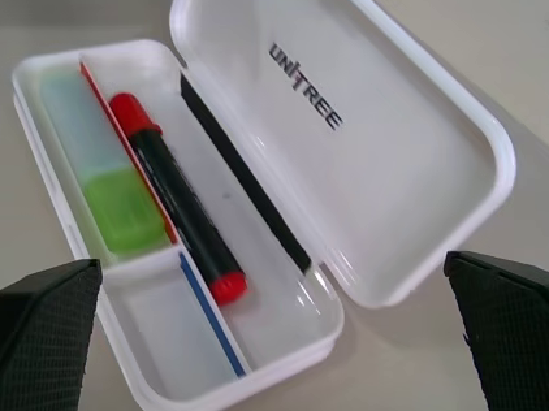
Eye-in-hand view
(1) Which one is closer up, the spot at pixel (487, 390) or the spot at pixel (281, 325)? Answer in a sentence.
Solution: Of the spot at pixel (487, 390) and the spot at pixel (281, 325), nearest the camera position is the spot at pixel (487, 390).
(2) Which one is closer up, the spot at pixel (374, 386) or the spot at pixel (46, 285)? Answer in a sentence.
Solution: Of the spot at pixel (374, 386) and the spot at pixel (46, 285), nearest the camera position is the spot at pixel (46, 285).
(3) Which one is closer up, the spot at pixel (280, 394) or the spot at pixel (182, 184)? Answer in a sentence.
Solution: Of the spot at pixel (280, 394) and the spot at pixel (182, 184), nearest the camera position is the spot at pixel (280, 394).
(4) What distance separates the spot at pixel (374, 386) from the spot at pixel (281, 325)? Answer in a sentence.
Solution: Measured point to point, the spot at pixel (374, 386) and the spot at pixel (281, 325) are 4.6 cm apart.
(5) Distance from the spot at pixel (46, 285) to the spot at pixel (487, 390)? Answer in a sentence.
Solution: Measured in 3D, the distance from the spot at pixel (487, 390) to the spot at pixel (46, 285) is 7.5 cm.
(6) Say the depth of the spot at pixel (221, 252). Tell me briefly.
Solution: The spot at pixel (221, 252) sits 21.1 cm from the camera.
